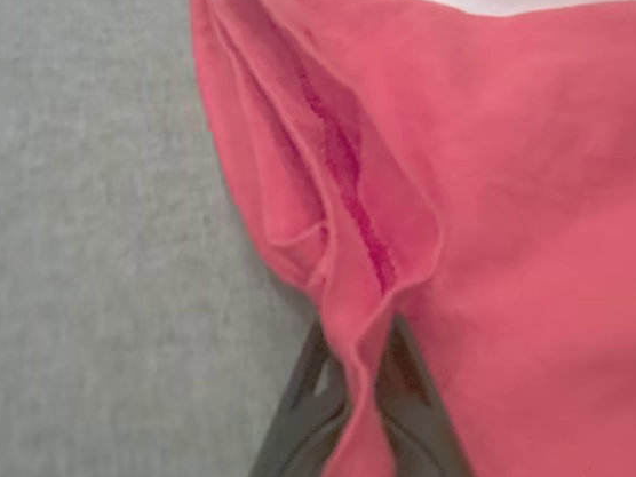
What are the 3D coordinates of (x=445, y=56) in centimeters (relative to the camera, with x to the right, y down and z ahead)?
(3.3, -4.7, 14.5)

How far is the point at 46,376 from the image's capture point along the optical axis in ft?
0.327

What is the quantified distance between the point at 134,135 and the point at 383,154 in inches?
2.29

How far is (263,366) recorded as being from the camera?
10.6 centimetres

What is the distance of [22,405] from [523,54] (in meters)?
0.140

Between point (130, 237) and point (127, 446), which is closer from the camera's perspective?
point (127, 446)

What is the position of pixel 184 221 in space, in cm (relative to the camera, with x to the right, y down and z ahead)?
(-2.8, -0.3, 12.1)

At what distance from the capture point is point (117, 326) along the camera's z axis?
0.107 m

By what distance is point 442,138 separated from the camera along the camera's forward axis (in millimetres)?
127

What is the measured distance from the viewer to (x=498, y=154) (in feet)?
0.407

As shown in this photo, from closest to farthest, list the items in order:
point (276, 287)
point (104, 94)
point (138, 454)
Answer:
point (138, 454) < point (276, 287) < point (104, 94)

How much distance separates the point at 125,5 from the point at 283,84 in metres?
0.057

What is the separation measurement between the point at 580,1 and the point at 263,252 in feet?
0.426

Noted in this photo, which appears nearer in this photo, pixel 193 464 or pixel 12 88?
pixel 193 464

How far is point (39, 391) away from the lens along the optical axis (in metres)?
0.098

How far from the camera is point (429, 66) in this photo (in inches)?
5.58

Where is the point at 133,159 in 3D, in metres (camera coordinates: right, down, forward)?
(-0.041, -0.017, 0.128)

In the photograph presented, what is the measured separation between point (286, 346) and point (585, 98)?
9.4 cm

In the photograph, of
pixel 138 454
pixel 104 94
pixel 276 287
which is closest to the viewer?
pixel 138 454

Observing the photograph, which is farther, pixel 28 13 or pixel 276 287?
pixel 28 13

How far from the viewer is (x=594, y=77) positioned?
5.51 inches

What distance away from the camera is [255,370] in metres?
0.106

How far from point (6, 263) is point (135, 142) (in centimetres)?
3.8
